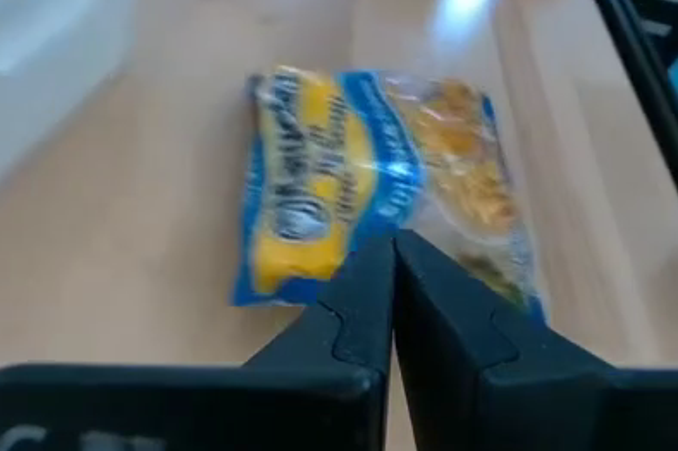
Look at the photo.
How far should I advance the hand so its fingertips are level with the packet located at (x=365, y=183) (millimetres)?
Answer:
101 mm
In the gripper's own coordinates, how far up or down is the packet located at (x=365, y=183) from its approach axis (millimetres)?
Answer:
down 28 mm
